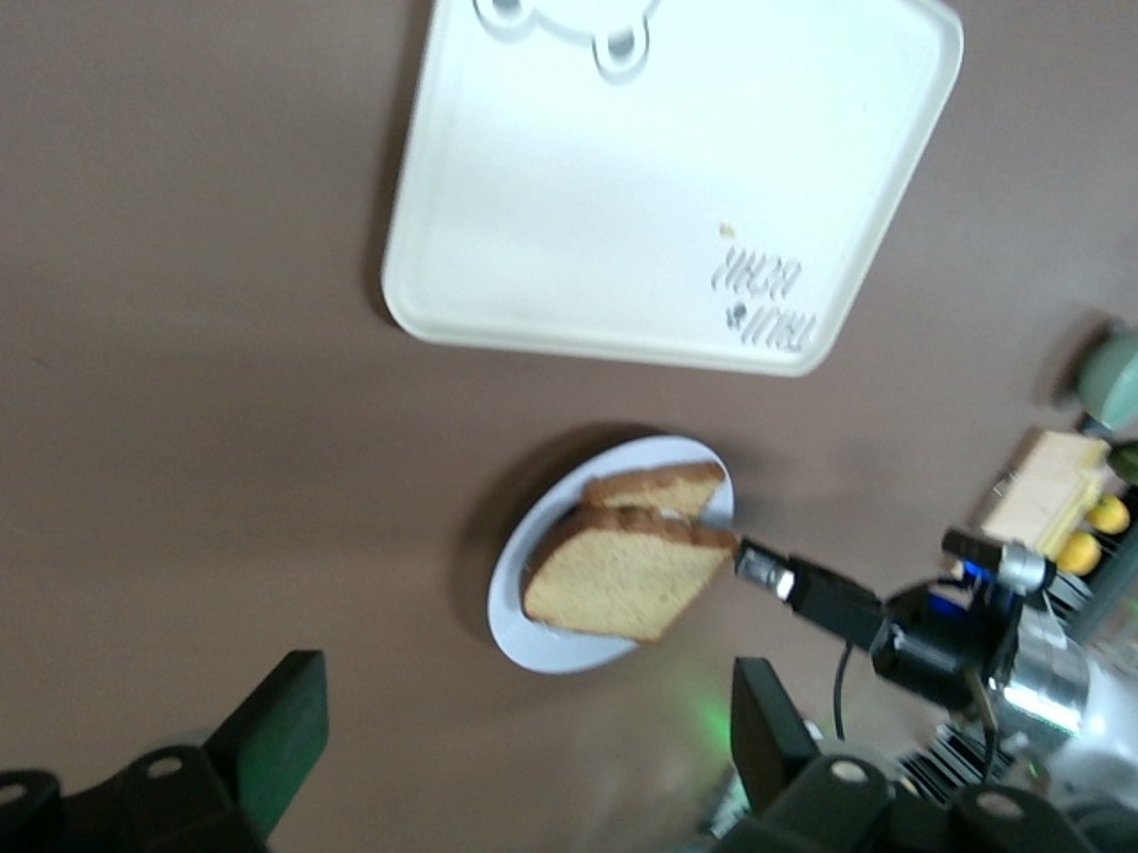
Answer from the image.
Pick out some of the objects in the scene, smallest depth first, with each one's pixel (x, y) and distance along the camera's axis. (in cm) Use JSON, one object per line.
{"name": "white tray", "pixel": [706, 183], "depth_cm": 43.4}
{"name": "bread slice", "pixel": [628, 573], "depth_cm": 48.4}
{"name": "bread slice", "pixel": [687, 489], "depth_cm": 50.1}
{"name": "white plate", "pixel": [532, 645], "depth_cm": 53.2}
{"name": "yellow fruit", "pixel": [1110, 514], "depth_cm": 113.9}
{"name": "yellow fruit", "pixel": [1080, 553], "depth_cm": 114.7}

